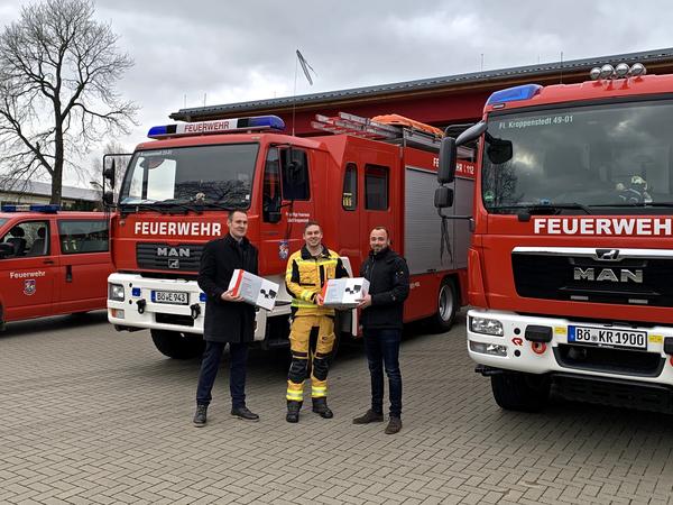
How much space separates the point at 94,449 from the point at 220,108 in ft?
48.5

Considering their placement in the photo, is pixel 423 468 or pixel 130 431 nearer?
pixel 423 468

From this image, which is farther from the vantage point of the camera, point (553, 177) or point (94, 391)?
point (94, 391)

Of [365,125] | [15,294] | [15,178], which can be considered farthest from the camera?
[15,178]

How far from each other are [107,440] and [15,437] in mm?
788

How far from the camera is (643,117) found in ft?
15.7

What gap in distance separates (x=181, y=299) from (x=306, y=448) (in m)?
2.47

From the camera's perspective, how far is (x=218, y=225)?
6.66 meters

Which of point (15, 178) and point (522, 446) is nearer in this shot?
point (522, 446)

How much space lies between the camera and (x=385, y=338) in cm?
547

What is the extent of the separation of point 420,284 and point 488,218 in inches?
168

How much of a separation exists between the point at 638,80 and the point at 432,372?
4.21m

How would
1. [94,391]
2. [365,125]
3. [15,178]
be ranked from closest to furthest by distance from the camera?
[94,391] → [365,125] → [15,178]

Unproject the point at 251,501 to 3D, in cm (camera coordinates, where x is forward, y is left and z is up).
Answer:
(404, 54, -158)

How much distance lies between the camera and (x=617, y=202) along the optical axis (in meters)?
4.70

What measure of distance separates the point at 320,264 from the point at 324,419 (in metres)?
1.44

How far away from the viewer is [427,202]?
9.52 meters

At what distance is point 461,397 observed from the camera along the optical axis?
6.66 m

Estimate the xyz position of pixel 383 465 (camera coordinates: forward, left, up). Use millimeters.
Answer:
(4688, -344, -1570)

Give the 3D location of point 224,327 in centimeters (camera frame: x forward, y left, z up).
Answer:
(564, 99, -66)

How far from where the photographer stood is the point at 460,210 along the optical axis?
10453mm

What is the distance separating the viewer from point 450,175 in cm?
551

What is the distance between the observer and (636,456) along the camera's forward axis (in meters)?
4.91
